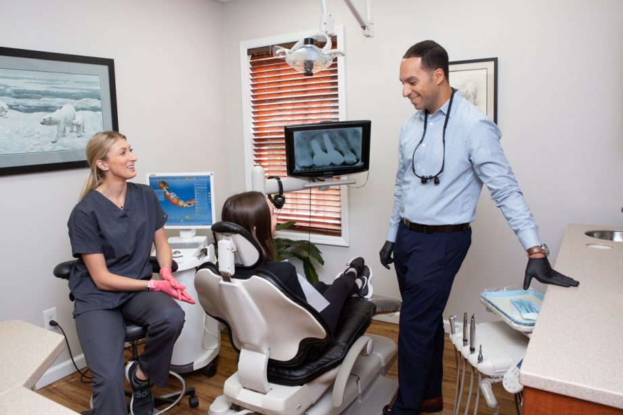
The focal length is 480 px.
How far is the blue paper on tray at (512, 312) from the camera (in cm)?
166.5
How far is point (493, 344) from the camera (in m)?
1.61
